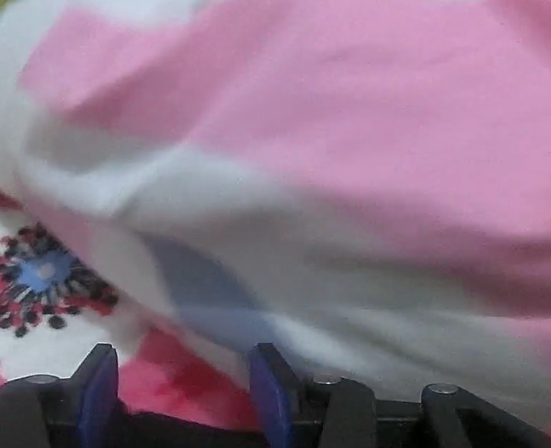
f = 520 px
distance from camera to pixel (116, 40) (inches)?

Approx. 9.8 in

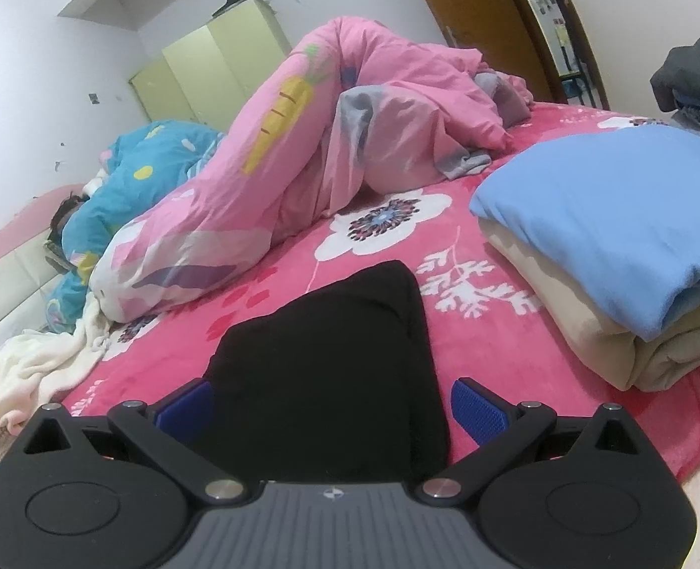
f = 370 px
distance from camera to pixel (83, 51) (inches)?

Approx. 62.9 in

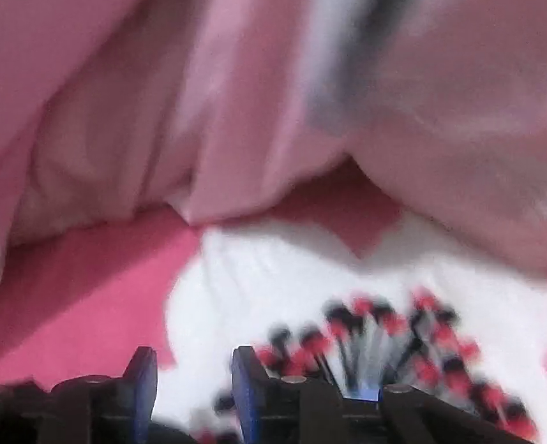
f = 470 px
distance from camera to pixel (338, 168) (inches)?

Approx. 10.3 in

